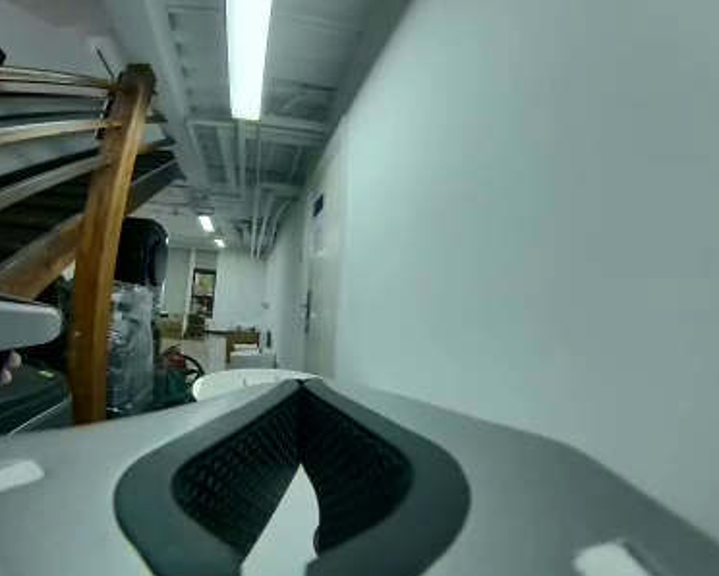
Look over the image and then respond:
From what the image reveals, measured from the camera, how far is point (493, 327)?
0.57 metres

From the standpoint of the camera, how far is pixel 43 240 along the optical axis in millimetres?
730

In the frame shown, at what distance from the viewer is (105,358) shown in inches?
43.75

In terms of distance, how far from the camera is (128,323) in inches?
57.87

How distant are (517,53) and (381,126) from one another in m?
0.67

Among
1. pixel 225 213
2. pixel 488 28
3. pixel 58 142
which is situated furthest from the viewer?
pixel 225 213

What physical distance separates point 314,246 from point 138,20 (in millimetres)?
1783

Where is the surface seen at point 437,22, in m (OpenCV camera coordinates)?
(0.266, -0.751, 0.651)

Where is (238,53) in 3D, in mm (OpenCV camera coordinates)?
(-523, -1078, 1007)

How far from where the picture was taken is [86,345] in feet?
3.26

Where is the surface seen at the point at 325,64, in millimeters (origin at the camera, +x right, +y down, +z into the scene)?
(-161, -1367, 1485)

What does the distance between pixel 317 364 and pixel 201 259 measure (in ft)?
10.40

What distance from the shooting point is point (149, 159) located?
7.484 feet

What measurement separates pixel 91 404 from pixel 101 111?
3.63 m

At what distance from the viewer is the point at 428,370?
773 mm

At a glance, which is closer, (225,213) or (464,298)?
(464,298)

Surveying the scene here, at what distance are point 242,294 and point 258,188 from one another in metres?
2.01

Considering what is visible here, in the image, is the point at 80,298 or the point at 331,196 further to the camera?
the point at 331,196

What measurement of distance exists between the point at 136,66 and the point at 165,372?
7.384 feet

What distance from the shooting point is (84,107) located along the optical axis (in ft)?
6.50

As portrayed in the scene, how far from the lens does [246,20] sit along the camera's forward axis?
82.7 cm

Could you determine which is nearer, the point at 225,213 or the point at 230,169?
the point at 230,169

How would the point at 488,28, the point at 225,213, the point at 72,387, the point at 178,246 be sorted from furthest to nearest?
the point at 178,246 → the point at 225,213 → the point at 72,387 → the point at 488,28
